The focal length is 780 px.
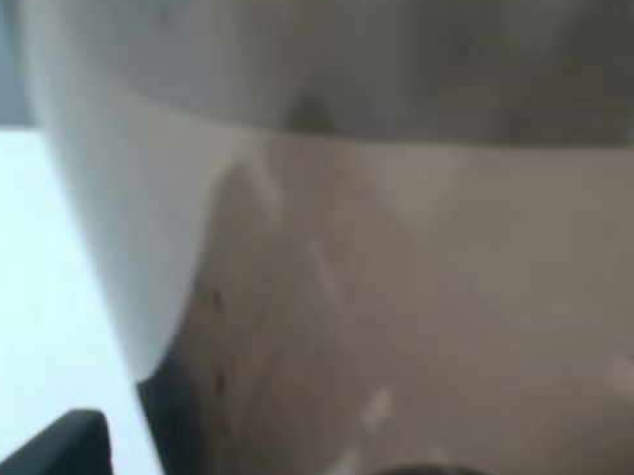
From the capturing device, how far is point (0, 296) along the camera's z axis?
11.26 inches

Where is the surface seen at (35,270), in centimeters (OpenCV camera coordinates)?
(-10.3, 1.2, 29.7)

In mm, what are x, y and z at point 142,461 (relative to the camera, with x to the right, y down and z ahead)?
(-52, 67, 240)

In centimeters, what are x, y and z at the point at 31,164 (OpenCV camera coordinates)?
(-12.3, -3.2, 34.9)

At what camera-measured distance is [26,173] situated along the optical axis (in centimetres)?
34.4

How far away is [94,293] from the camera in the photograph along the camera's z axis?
0.949 ft

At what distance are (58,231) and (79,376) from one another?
0.076 m

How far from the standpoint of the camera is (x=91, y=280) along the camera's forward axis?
295mm

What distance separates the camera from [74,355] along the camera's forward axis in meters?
0.265

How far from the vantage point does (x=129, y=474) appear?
235 mm

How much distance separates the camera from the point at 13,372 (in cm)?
26.0

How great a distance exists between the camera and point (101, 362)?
0.866 ft

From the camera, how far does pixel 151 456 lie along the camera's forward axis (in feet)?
0.801

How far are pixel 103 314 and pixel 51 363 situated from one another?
1.03 inches
